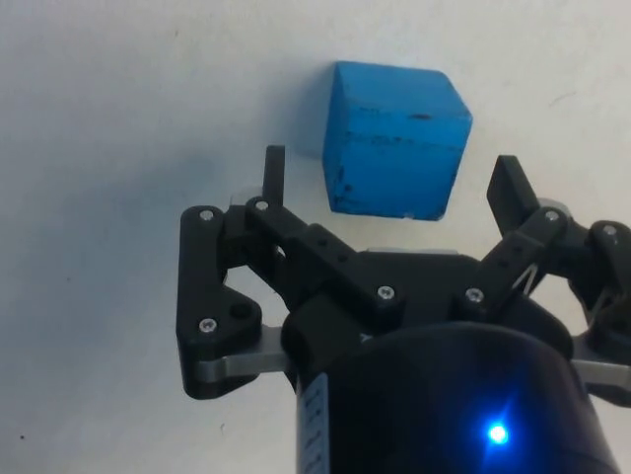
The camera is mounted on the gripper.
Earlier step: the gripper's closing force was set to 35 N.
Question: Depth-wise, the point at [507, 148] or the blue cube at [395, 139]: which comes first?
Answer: blue cube at [395, 139]

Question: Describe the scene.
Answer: A black robot gripper with open fingers reaches over a pale, plain surface. A blue block with some dark scuff marks sits just ahead of the fingers. A bright blue light glows on the gripper's body.

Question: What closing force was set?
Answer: The closing force was set to 35 N.

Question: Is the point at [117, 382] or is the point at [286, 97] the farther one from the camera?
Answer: point at [117, 382]

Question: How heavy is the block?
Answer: I can't tell the block's weight from a photo.

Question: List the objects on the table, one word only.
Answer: Cube

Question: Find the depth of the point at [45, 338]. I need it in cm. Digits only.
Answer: 35.6

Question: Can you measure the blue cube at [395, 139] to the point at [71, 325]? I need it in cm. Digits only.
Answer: 22.6

